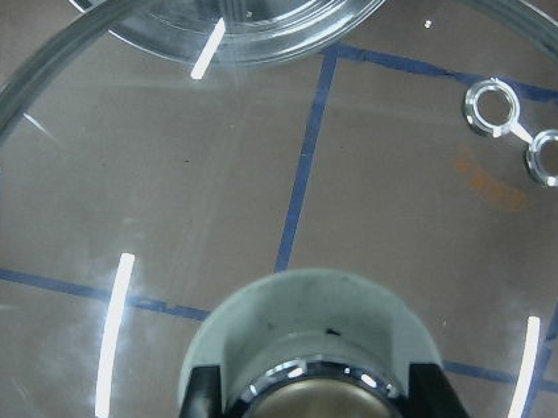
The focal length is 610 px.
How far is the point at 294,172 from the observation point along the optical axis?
49.1 centimetres

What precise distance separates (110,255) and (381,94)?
0.247 metres

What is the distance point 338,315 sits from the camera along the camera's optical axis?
0.163m

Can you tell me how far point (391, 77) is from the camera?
470 mm

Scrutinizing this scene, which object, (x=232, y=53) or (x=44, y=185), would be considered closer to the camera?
(x=232, y=53)

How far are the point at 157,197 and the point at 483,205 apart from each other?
25.9 centimetres

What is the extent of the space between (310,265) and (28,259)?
0.226 m

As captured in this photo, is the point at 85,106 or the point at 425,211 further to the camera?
the point at 425,211

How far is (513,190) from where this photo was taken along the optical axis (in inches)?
19.40

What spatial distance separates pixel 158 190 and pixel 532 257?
12.09 inches

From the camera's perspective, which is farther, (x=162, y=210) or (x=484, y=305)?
(x=484, y=305)

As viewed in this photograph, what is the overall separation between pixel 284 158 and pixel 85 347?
211mm

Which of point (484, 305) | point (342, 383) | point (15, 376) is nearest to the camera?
point (342, 383)

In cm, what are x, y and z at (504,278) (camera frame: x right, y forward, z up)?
(18.6, 51.3, -5.7)

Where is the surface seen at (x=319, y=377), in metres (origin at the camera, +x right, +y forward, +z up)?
(0.009, 0.138, -0.037)

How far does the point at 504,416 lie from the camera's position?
0.541 m

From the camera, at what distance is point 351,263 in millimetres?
511

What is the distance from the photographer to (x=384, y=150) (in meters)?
0.485

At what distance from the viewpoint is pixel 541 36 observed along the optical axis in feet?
0.631

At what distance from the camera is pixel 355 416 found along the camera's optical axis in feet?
0.453

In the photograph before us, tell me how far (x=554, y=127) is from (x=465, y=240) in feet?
0.369

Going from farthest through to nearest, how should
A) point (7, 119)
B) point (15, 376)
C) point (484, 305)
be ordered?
point (484, 305) > point (15, 376) > point (7, 119)

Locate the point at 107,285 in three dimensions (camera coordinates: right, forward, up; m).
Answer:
(-0.136, 0.489, -0.061)
